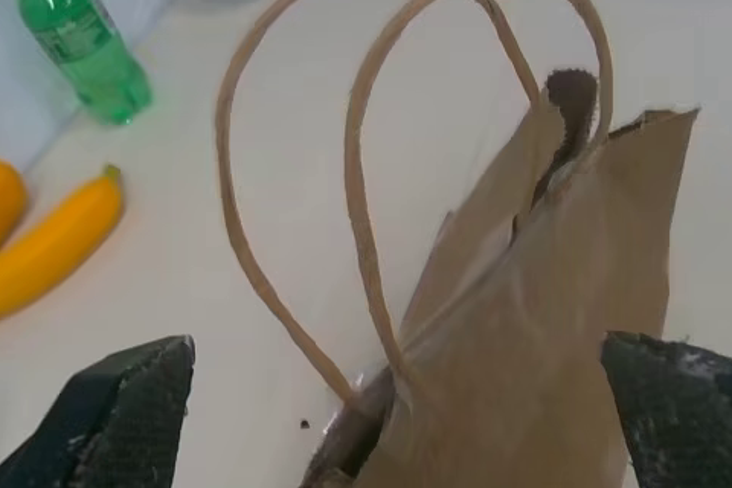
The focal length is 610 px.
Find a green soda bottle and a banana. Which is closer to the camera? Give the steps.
Green soda bottle: at (63, 12), depth: about 46.3 cm
Banana: at (8, 281), depth: about 41.5 cm
Compare the depths: 41.5 < 46.3
Answer: banana
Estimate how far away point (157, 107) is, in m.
0.544
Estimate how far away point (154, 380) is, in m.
0.085
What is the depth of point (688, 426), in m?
0.079
